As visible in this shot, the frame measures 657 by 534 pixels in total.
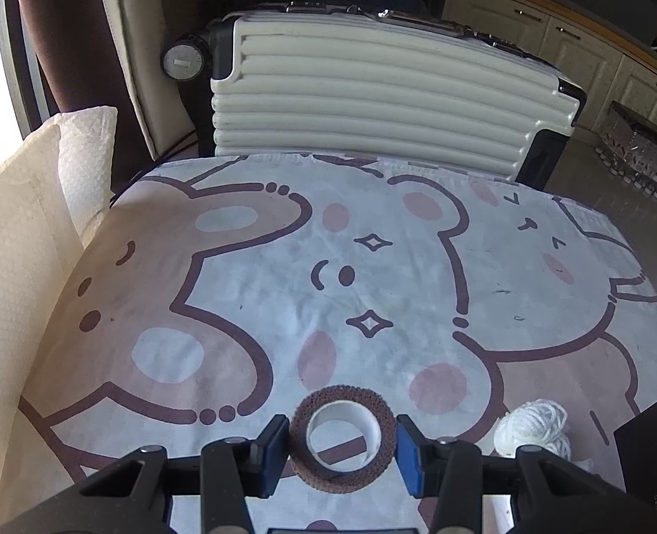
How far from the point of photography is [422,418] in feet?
0.842

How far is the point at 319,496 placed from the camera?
0.213 m

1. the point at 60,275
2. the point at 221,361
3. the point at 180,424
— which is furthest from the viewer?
the point at 60,275

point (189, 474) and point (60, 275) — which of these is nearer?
point (189, 474)

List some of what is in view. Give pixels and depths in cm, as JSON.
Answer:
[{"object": "brown tape roll", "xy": [340, 441], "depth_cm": 24.1}, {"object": "bear-print cloth", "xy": [369, 279], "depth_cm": 35.0}, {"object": "white ribbed suitcase", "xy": [384, 93], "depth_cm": 43.4}]

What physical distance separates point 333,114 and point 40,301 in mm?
388

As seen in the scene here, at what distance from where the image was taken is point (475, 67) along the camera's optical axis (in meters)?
0.399

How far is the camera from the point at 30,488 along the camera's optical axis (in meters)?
0.190

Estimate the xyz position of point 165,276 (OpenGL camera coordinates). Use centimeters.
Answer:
(-15.4, -0.4, -34.1)

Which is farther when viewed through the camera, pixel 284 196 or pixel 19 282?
pixel 284 196

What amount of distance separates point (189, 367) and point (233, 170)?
267mm

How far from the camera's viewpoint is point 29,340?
0.269 meters

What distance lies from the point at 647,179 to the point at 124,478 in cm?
166.9

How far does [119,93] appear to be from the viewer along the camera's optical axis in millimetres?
377

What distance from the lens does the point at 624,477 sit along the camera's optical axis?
0.716 feet

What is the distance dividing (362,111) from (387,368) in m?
0.321

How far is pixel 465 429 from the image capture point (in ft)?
0.824

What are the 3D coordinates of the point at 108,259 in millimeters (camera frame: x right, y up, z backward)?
(-231, 17, -357)
